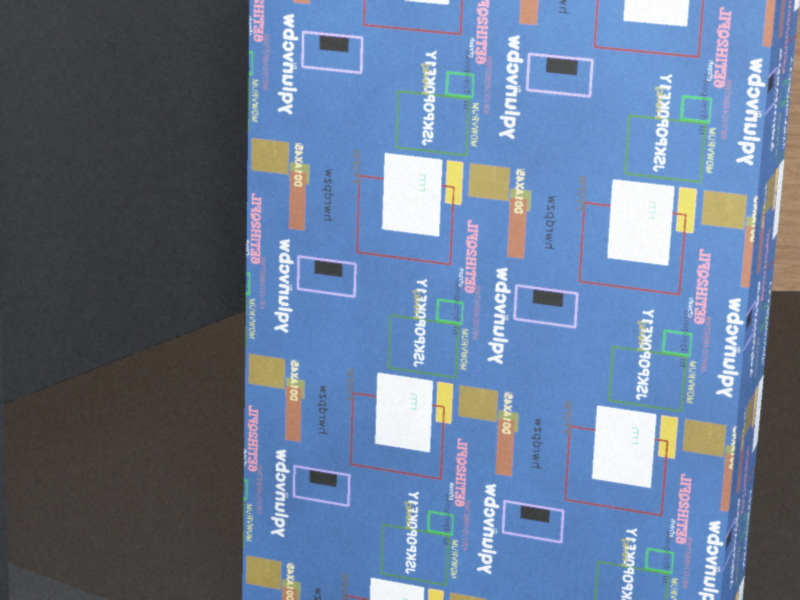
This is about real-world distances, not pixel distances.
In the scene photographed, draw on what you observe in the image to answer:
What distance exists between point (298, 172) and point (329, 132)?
0.02 m

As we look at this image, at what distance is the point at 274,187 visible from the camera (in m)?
0.73

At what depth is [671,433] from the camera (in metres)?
0.71

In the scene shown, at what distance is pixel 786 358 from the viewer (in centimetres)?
119.7

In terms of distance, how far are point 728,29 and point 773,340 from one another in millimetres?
591

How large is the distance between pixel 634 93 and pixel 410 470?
166mm

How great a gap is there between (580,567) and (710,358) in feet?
0.31

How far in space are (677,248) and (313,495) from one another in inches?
6.79

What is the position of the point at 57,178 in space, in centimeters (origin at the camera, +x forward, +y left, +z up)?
(77.1, 13.0, 4.6)

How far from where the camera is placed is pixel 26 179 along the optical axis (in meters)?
0.76

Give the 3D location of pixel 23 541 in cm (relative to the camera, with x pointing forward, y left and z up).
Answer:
(91.8, 17.1, -11.0)

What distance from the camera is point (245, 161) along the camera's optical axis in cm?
86.8

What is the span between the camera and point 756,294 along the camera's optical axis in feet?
2.31

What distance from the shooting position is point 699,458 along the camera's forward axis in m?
0.71

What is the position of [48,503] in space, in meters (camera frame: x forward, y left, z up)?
(0.959, 0.167, -0.096)

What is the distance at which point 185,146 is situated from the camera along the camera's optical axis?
831mm

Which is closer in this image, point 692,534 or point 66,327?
point 692,534

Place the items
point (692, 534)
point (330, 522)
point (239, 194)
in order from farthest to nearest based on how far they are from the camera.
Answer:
point (239, 194), point (330, 522), point (692, 534)

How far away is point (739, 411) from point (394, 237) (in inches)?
5.34

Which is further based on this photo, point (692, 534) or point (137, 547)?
point (137, 547)

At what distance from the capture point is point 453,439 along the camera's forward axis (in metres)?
0.73

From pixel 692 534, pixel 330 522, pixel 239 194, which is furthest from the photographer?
pixel 239 194
